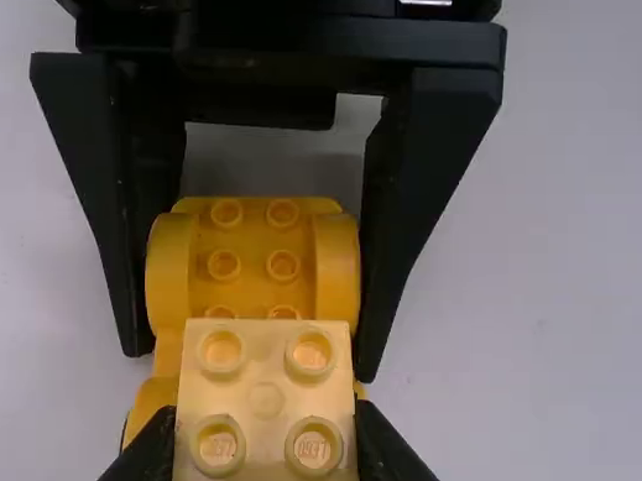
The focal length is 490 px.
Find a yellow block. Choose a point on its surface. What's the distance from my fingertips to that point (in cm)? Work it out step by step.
Where the fingertips would meet: at (266, 431), depth ≈ 9.5 cm
Yellow block: at (266, 470), depth ≈ 8.1 cm
Ahead = object depth − fingertip depth = 8.1 − 9.5 = -1.4 cm
Right of the fingertips ≈ 0.0 cm
Down from the fingertips ≈ 0.2 cm
Total distance = √(ahead² + right² + down²) = √((-1.4)² + 0.0² + 0.2²) = 1.4 cm
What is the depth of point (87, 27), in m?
0.11
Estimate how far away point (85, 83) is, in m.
0.11
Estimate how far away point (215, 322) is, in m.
0.09
